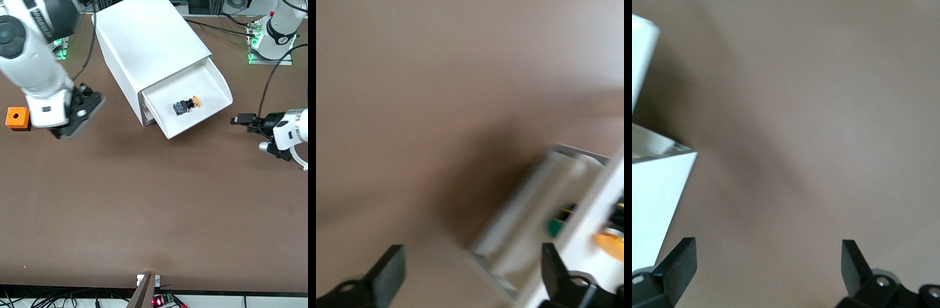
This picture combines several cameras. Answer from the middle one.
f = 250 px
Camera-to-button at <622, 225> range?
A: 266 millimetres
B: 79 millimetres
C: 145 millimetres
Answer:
A
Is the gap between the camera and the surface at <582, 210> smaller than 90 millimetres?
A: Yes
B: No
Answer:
B
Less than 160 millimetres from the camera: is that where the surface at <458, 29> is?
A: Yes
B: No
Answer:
B
